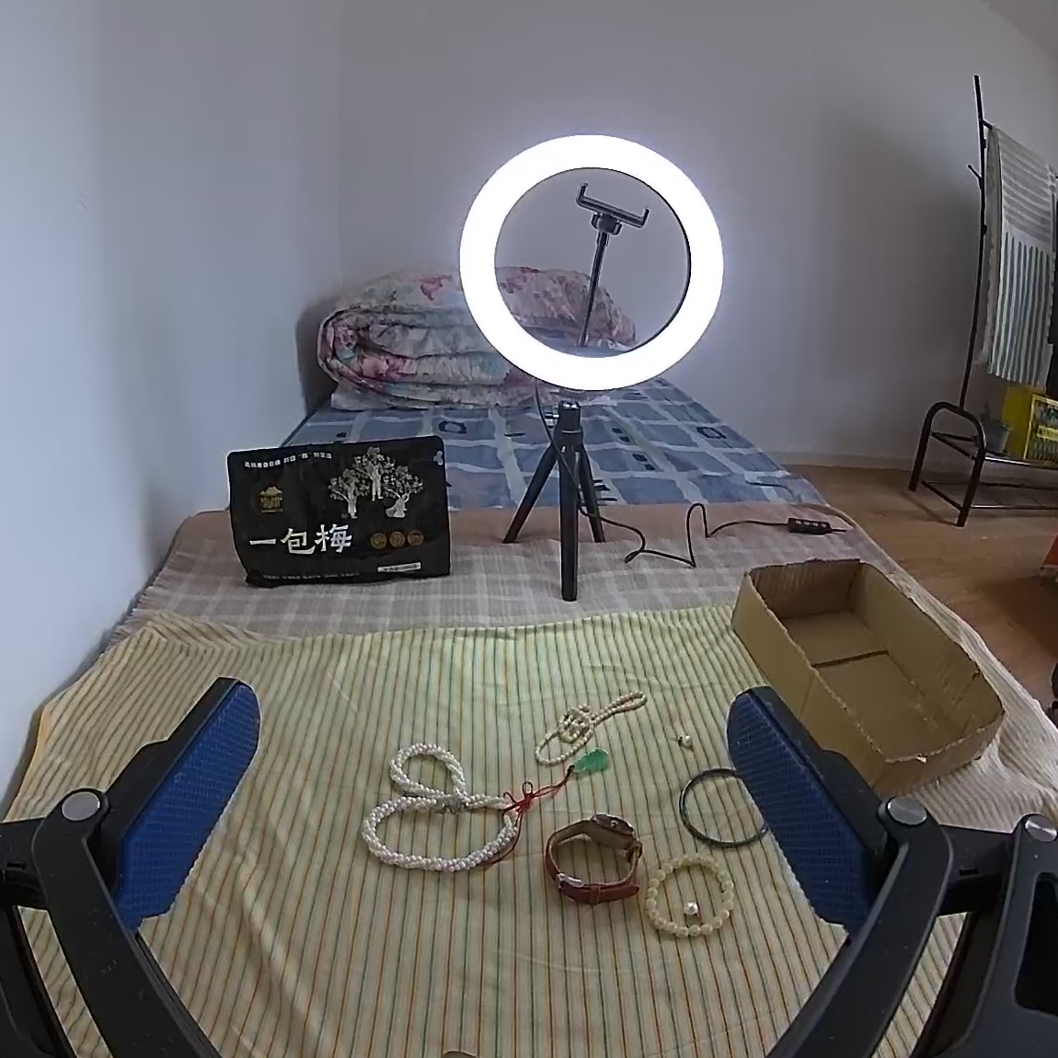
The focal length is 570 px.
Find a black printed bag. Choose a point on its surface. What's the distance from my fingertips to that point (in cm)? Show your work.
Where the fingertips would meet: pixel (488, 673), depth ≈ 13.1 cm
Black printed bag: pixel (340, 515), depth ≈ 58.9 cm
Ahead = object depth - fingertip depth = 58.9 - 13.1 = 45.8 cm
Right of the fingertips ≈ -15.7 cm
Down from the fingertips ≈ -4.5 cm
Distance = √(ahead² + right² + down²) = √(45.8² + (-15.7)² + (-4.5)²) = 48.6 cm
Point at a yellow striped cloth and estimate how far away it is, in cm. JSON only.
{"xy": [322, 700], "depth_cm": 43.7}
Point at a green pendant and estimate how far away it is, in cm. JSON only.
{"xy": [593, 762], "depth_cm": 38.5}
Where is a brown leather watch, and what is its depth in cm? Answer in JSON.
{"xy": [595, 861], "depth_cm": 31.1}
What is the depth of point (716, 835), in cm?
31.9
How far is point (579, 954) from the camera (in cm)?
25.3
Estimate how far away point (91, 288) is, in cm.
43.2
